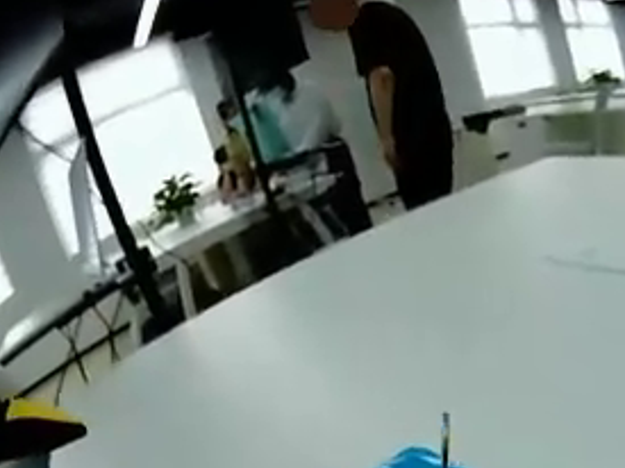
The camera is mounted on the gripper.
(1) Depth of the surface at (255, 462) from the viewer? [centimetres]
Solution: Approx. 31.4 cm
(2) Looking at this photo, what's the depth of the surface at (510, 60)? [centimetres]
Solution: Approx. 480.4 cm
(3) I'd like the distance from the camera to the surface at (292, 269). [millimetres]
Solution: Approx. 809 mm
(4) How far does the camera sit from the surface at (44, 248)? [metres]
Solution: Approx. 3.667 m
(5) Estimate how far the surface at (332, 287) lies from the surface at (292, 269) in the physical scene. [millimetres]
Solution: Approx. 189 mm
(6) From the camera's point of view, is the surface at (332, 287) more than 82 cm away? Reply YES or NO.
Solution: NO
